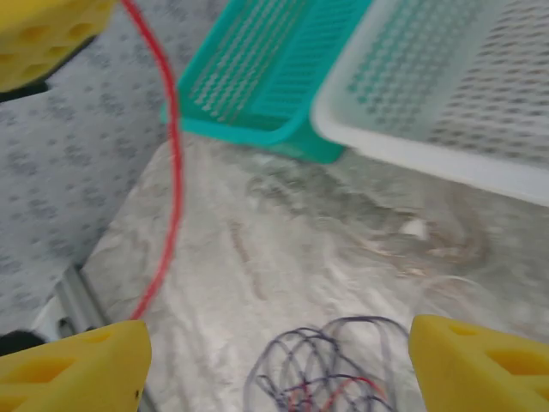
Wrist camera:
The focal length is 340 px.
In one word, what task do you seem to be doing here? Sorting
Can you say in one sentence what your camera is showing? A blurry view of a marbled surface with a teal basket, a white basket and a tangle of thin dark and red wires, with yellow gripper parts at the edges.
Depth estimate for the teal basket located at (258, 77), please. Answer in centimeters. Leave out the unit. 50.0
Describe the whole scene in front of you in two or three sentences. Two perforated plastic baskets, one teal and one white, sit side by side on a marbled, greyish surface. A tangle of thin dark wires with some red lies nearer to the camera, and a red strand hangs down on the left. Yellow gripper parts show at the edges, and there is a pale patterned surface on the left.
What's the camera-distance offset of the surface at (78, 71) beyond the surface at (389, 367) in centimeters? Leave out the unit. 33.8
